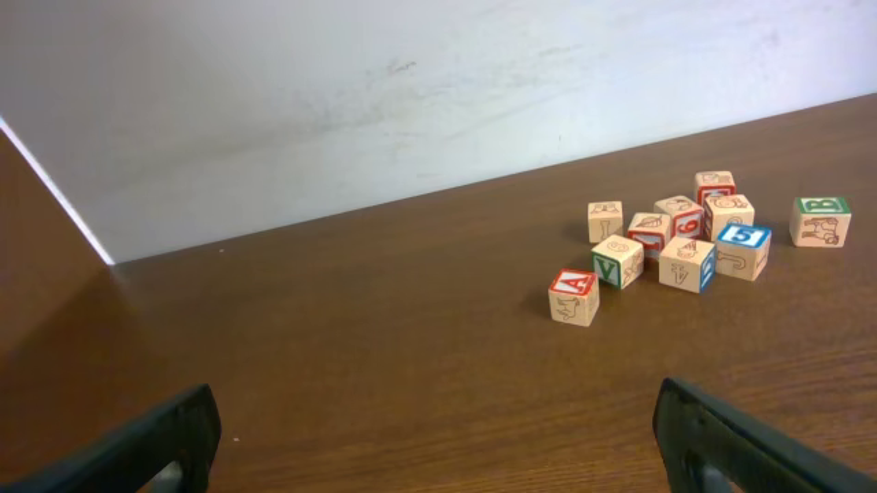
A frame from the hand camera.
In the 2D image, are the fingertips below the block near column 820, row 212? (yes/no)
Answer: Yes.
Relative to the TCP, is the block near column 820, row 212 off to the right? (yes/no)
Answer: Yes
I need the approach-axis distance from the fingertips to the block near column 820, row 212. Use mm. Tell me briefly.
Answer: About 249 mm, forward only.
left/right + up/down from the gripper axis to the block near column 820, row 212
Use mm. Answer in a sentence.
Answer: The gripper should go 295 mm right and 54 mm down.
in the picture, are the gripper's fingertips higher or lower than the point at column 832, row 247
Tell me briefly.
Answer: The gripper's fingertips are lower in the picture.
